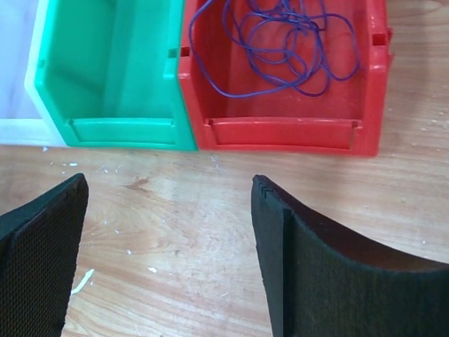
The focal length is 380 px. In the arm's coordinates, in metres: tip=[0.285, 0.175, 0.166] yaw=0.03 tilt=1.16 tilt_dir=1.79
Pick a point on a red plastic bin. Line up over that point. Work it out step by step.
Red plastic bin: pixel (281, 121)
Spot straight below the gripper: (257, 208)
Error right in the image ≈ 0.029 m
Error up in the image ≈ 0.052 m
Image right, in the arm's axes = (cos(yaw), sin(yaw)) = (cos(0.03), sin(0.03)) = (1.000, 0.030)
Image up, in the arm's axes = (-sin(yaw), cos(yaw)) = (-0.030, 1.000)
Move = error right × image right + error up × image up = 0.029 × (1.000, 0.030) + 0.052 × (-0.030, 1.000) = (0.027, 0.053) m
Target = tip + move = (0.285, 0.175) + (0.027, 0.053) = (0.312, 0.228) m
Length of the move = √(0.027² + 0.053²) = 0.059 m
Lined up before the move (within 0.02 m)? 0.059 ≥ 0.02, so no
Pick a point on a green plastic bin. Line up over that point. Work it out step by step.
Green plastic bin: pixel (106, 79)
Spot straight below the gripper: (257, 208)
Error right in the image ≈ -0.136 m
Error up in the image ≈ 0.123 m
Image right, in the arm's axes = (cos(yaw), sin(yaw)) = (cos(0.03), sin(0.03)) = (1.000, 0.030)
Image up, in the arm's axes = (-sin(yaw), cos(yaw)) = (-0.030, 1.000)
Move = error right × image right + error up × image up = -0.136 × (1.000, 0.030) + 0.123 × (-0.030, 1.000) = (-0.140, 0.119) m
Target = tip + move = (0.285, 0.175) + (-0.140, 0.119) = (0.145, 0.294) m
Length of the move = √((-0.140)² + 0.119²) = 0.184 m
Lined up before the move (within 0.02 m)? 0.184 ≥ 0.02, so no
